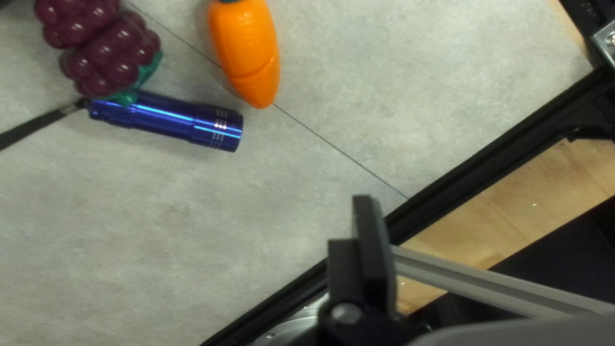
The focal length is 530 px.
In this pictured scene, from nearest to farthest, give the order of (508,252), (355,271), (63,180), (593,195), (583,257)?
(355,271)
(63,180)
(593,195)
(508,252)
(583,257)

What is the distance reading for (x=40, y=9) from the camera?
256 millimetres

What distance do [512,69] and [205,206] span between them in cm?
23.9

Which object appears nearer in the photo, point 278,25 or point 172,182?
point 278,25

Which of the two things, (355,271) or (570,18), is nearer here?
(355,271)

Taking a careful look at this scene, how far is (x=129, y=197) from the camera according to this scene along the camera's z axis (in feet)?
1.27

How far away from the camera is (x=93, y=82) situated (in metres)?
0.27

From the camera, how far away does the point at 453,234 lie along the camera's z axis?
46.3cm

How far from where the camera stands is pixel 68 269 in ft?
1.42

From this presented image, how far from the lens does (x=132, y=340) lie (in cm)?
51.9

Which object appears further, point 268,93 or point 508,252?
point 508,252

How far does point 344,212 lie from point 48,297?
26.5 cm

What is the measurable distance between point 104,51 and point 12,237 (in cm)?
21.5

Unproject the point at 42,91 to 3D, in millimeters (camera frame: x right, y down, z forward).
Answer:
(-155, -48, 321)

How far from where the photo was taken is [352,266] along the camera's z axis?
12.5cm

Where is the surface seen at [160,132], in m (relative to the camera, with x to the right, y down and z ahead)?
(-0.089, -0.024, 0.326)

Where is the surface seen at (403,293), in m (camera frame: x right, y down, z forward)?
(0.099, 0.125, 0.534)

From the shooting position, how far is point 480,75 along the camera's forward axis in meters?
0.34

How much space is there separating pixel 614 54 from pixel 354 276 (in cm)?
29.7

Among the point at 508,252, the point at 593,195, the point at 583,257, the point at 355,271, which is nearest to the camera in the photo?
the point at 355,271

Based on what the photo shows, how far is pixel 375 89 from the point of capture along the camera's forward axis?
0.34 m

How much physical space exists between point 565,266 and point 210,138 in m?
0.45

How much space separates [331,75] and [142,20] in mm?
114
